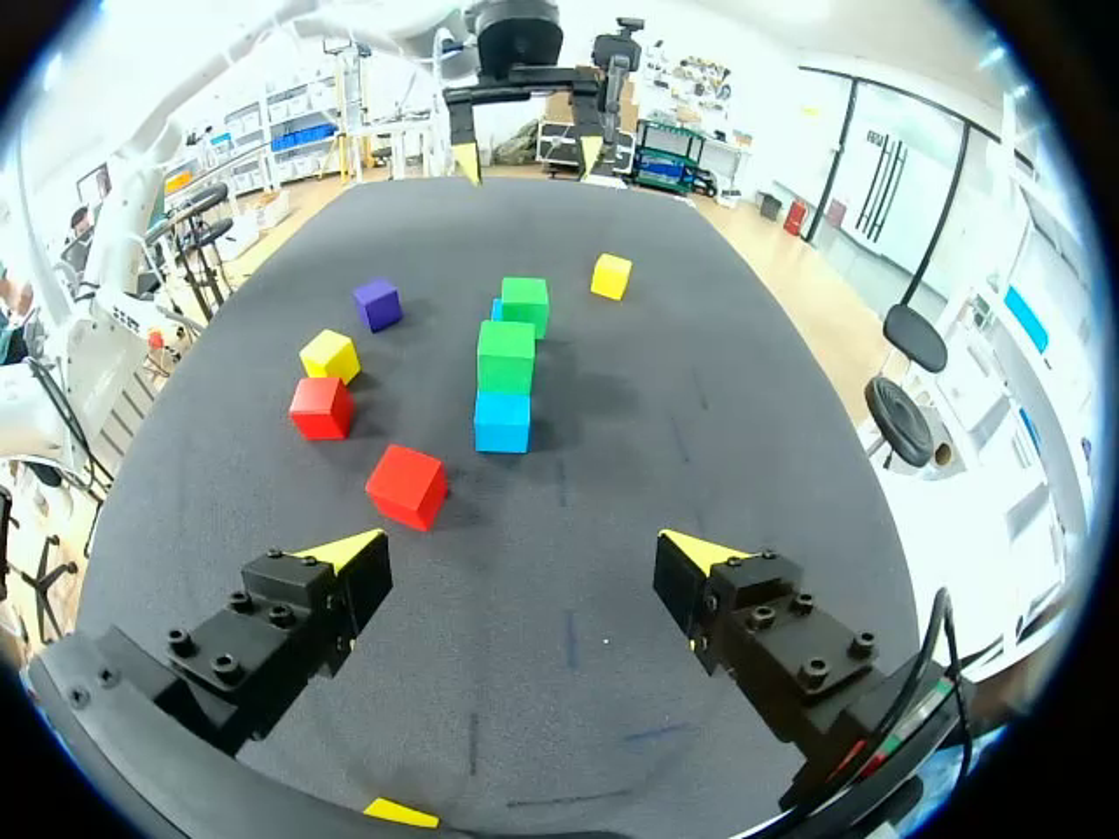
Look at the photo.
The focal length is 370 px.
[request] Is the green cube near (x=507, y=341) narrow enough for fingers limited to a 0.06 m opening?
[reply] yep
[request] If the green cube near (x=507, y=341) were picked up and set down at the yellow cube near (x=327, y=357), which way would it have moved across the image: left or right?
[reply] left
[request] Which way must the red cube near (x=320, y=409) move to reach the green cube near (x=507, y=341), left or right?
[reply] right
